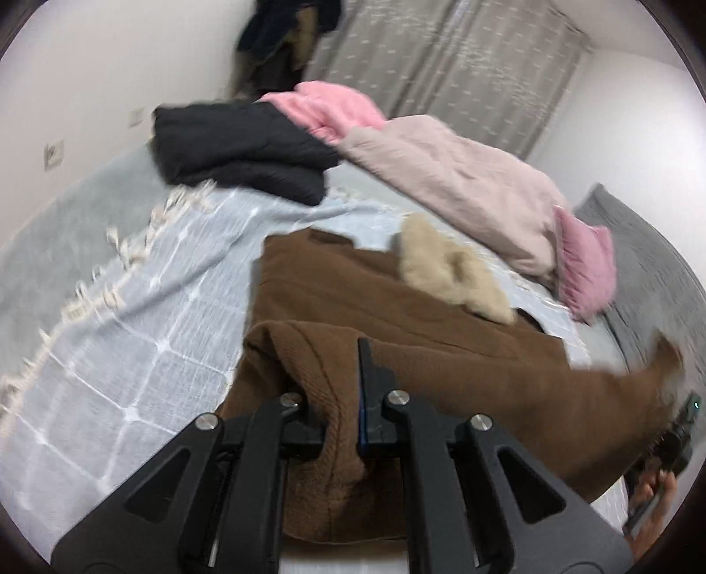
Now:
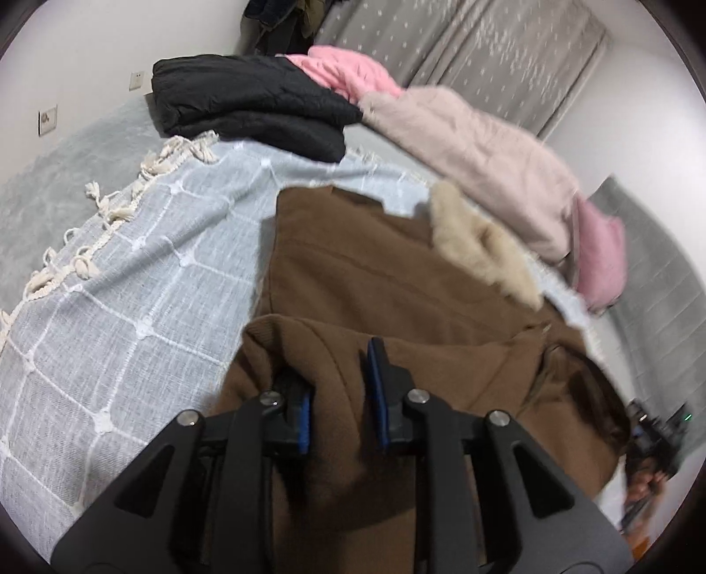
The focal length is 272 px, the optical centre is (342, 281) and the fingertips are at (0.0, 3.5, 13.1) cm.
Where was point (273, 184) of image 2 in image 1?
[261, 230]
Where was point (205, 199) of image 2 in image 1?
[206, 245]
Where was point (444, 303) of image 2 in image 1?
[403, 322]
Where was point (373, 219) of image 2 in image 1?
[341, 257]
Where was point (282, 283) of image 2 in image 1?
[265, 314]
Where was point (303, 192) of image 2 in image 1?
[283, 238]
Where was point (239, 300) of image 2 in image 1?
[235, 325]
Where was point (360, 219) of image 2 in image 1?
[330, 258]
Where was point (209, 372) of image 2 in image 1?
[213, 378]
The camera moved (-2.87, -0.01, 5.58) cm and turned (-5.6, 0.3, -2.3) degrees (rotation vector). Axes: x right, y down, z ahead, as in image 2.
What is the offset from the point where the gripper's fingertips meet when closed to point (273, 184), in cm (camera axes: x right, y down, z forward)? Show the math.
In image 1: (261, 230)
Lens distortion: too large to triangulate
Estimated depth: about 27.7 cm
Right of the camera: about -7.5 cm
Down from the camera: about -10.5 cm
Offset = (right, down, depth) - fingertips = (-7.5, -10.5, 27.7) - (0.0, 3.5, 13.1) = (-7.5, -14.0, 14.6) cm
Would closing now pinch that exact spot? no
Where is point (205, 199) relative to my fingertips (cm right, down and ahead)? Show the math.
In image 1: (206, 245)
Lens distortion: too large to triangulate
Estimated depth: about 21.5 cm
Right of the camera: about -12.4 cm
Down from the camera: about -7.4 cm
Offset = (right, down, depth) - fingertips = (-12.4, -7.4, 21.5) - (0.0, 3.5, 13.1) = (-12.4, -10.9, 8.4) cm
Would closing now pinch that exact spot? no
